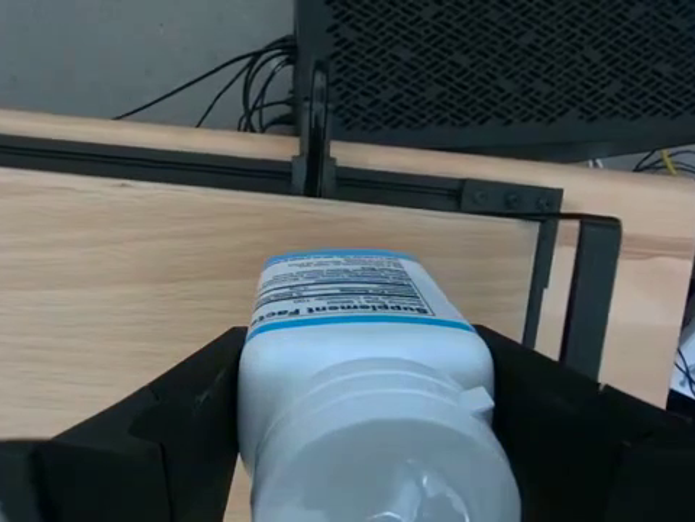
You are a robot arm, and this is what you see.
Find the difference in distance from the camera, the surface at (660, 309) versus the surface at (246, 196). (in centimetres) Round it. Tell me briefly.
Around 18 centimeters, I think.
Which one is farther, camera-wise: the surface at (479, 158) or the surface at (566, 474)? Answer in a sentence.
That would be the surface at (479, 158).
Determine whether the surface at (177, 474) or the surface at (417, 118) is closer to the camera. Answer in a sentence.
The surface at (177, 474) is nearer.
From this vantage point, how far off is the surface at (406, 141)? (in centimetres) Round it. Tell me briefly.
Close to 57 centimeters.
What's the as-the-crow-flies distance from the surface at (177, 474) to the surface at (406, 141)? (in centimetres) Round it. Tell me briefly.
Best guess: 55 centimeters.
